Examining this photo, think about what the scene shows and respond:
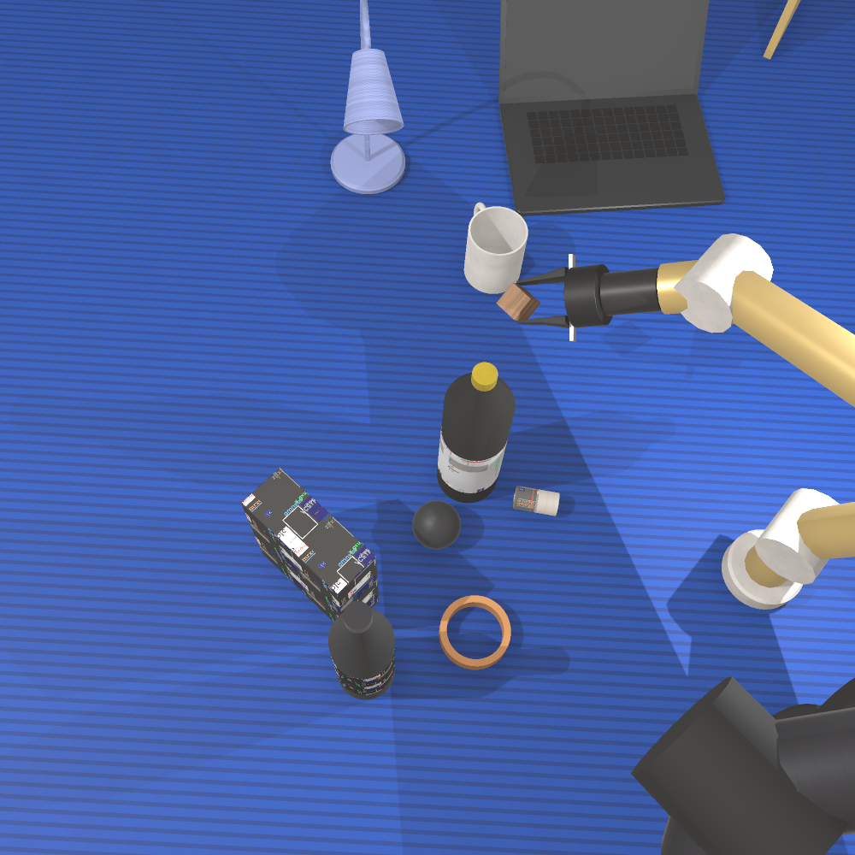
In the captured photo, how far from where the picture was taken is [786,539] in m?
1.157

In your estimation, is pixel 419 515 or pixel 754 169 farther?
pixel 754 169

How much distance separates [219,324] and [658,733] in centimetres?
86.6

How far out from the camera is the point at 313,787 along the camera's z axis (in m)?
1.210

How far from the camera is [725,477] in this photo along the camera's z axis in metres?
1.403

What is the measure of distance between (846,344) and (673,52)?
857 millimetres

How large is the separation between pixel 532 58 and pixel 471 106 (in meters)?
0.129

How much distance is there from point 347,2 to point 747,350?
96.9cm

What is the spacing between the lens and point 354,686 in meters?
1.177

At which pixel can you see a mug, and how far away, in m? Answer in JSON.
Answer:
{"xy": [495, 238], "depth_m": 1.537}

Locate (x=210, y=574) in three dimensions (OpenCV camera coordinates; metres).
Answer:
(-0.297, 0.201, 1.320)

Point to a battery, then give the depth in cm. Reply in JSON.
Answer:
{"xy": [536, 500], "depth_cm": 134.5}

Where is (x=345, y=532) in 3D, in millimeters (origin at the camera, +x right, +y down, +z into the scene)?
(-97, 124, 1140)

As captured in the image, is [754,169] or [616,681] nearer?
[616,681]

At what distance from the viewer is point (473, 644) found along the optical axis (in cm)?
129.1

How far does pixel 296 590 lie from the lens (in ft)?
4.312

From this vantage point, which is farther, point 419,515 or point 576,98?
point 576,98

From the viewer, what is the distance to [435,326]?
149.6 cm

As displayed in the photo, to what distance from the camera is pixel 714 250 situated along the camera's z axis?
1.133 m
